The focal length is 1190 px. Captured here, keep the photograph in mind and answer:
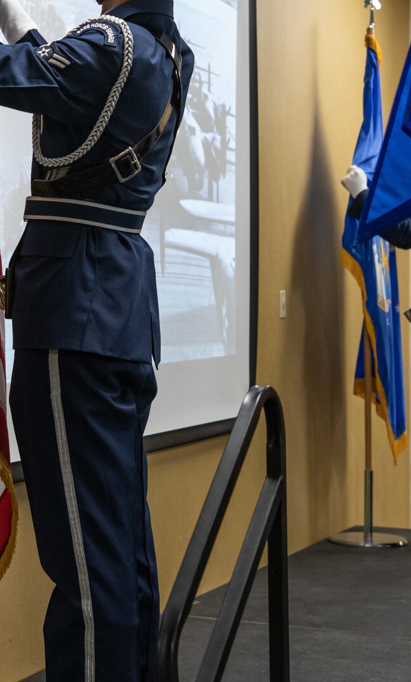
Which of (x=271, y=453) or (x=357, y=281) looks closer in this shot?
(x=271, y=453)

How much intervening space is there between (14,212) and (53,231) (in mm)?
845

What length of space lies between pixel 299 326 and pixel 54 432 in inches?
115

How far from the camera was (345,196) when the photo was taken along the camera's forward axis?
17.7ft

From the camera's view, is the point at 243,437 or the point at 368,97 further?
the point at 368,97

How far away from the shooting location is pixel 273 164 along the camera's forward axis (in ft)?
15.0

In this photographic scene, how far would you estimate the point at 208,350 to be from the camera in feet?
12.7

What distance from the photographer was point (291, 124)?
4.75 meters

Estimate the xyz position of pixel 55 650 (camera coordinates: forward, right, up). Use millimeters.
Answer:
(2061, -253, -518)

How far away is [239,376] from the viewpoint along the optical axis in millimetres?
4151

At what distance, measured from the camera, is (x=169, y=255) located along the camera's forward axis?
3.60 metres

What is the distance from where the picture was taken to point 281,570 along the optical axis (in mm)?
1675

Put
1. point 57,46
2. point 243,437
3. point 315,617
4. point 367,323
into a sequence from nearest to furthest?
point 243,437
point 57,46
point 315,617
point 367,323

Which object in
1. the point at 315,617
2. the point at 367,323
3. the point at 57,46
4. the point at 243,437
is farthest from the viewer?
the point at 367,323

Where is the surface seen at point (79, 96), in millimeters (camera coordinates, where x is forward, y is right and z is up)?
(1965, -211, 409)

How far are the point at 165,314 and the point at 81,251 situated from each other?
1.56m

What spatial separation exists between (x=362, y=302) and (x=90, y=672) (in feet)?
11.2

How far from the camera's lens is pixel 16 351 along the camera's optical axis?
2.07 meters

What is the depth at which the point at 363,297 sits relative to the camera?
477 cm

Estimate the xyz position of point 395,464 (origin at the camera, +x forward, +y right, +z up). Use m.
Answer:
(5.36, 0.84, -0.54)

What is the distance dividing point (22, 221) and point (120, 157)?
0.91 metres

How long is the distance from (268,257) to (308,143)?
2.17ft

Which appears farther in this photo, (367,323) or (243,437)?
(367,323)
